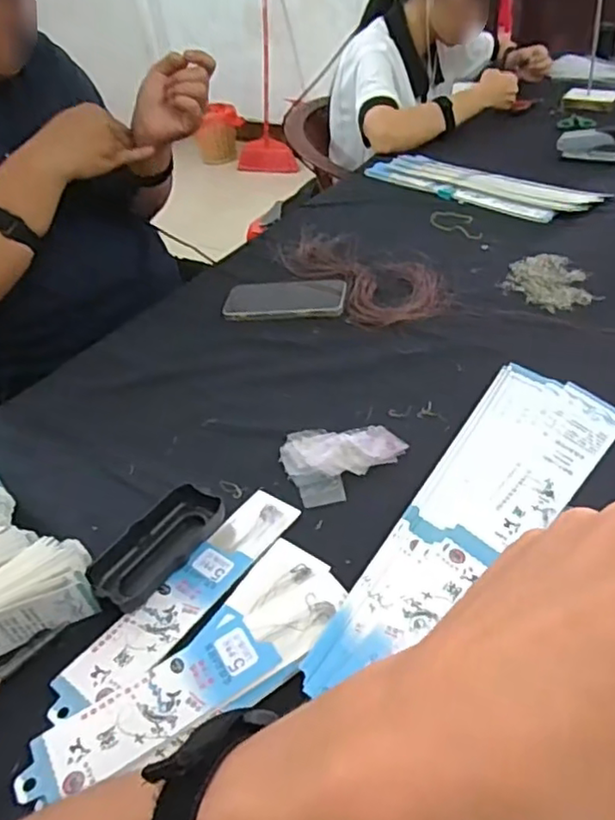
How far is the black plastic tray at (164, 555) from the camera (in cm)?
49.4
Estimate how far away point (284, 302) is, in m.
0.792
